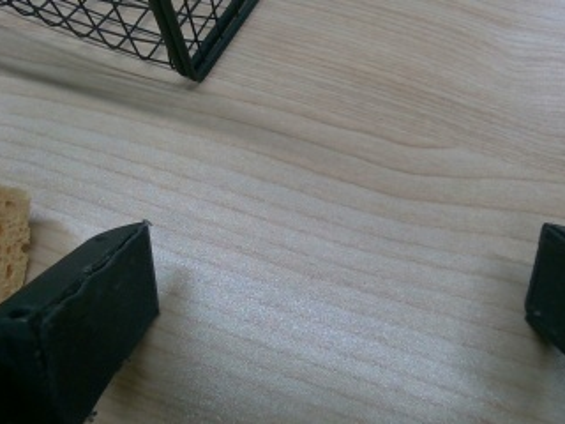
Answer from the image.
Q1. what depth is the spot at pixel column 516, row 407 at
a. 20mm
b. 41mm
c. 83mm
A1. c. 83mm

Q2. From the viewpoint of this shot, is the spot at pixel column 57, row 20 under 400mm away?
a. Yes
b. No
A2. a. Yes

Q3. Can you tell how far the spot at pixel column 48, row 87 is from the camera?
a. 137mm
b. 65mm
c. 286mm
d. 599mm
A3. a. 137mm

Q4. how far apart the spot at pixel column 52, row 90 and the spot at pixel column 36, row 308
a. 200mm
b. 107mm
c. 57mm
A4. b. 107mm

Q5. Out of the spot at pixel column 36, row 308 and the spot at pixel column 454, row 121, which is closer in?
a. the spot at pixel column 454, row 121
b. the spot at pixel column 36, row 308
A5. b. the spot at pixel column 36, row 308

